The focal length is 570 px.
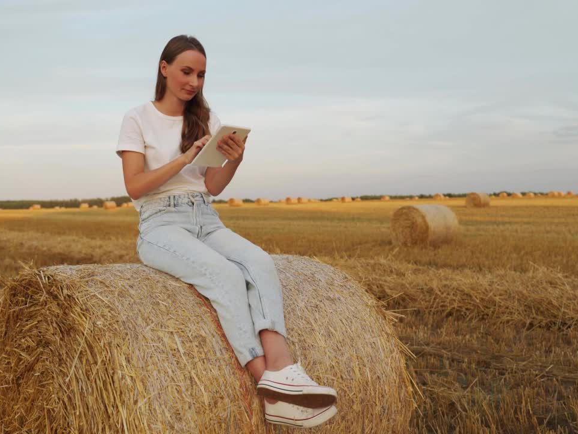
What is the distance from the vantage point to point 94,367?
2.59 metres

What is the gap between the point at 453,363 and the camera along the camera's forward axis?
469 centimetres

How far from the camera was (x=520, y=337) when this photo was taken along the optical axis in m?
5.53

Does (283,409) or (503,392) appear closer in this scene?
(283,409)

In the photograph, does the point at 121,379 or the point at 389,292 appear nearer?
the point at 121,379

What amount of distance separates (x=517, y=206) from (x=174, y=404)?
2709cm

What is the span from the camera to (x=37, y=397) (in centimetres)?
302

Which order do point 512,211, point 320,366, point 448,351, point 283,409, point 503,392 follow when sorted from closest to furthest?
point 283,409 → point 320,366 → point 503,392 → point 448,351 → point 512,211

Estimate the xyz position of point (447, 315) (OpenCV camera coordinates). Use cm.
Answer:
(186, 115, 665)

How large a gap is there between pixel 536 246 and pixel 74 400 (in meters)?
10.4

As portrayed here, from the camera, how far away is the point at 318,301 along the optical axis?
3.26 m

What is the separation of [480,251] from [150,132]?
8997mm

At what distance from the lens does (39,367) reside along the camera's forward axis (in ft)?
9.76

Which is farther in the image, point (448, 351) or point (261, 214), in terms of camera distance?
point (261, 214)

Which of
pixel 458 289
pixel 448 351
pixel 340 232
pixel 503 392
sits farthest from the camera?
pixel 340 232

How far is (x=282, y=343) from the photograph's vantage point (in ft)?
8.52

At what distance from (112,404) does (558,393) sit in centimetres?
312

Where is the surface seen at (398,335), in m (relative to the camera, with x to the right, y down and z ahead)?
(1.07, 1.15, 5.55)

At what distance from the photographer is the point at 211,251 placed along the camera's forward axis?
9.22 feet

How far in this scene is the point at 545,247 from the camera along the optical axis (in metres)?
11.0

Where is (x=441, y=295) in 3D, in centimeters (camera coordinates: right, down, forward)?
(180, 93, 669)

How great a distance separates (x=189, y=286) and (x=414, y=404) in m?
1.52

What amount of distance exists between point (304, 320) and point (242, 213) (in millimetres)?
23767
